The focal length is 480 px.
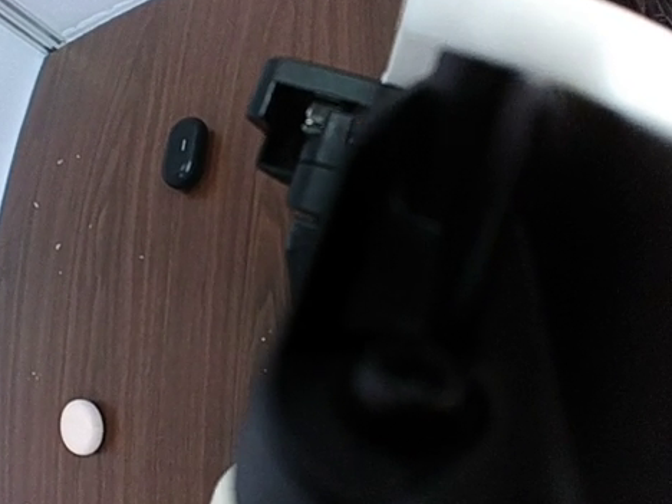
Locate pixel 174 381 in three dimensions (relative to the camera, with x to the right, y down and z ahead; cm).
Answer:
(-12.7, 10.0, 35.5)

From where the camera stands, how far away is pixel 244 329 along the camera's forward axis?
344 millimetres

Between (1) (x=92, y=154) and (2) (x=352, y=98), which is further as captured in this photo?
(1) (x=92, y=154)

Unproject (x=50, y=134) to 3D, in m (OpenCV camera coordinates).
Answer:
(-0.359, -0.153, 0.528)

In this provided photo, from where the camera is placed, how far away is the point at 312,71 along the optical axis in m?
0.089

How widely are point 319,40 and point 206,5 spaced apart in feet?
0.580

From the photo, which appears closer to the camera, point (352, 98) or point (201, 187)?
point (352, 98)

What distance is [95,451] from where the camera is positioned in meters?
0.367

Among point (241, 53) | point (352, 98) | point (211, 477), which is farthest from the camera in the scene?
point (241, 53)

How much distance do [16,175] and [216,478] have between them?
481mm

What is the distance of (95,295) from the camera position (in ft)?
1.360

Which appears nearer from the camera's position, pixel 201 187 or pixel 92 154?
pixel 201 187

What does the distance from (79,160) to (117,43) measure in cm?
16.5

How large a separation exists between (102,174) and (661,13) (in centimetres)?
52.7

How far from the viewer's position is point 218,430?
0.329 meters

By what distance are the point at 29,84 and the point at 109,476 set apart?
58.7 cm

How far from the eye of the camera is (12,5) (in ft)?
1.822

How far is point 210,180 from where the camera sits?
0.397 metres

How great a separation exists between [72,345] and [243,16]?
36.6cm

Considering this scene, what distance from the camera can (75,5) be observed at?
1.928 feet

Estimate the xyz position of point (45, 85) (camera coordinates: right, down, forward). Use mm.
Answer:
(-412, -242, 577)

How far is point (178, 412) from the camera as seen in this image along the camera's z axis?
13.62 inches

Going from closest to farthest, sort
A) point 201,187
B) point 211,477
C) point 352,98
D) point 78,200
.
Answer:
point 352,98 → point 211,477 → point 201,187 → point 78,200
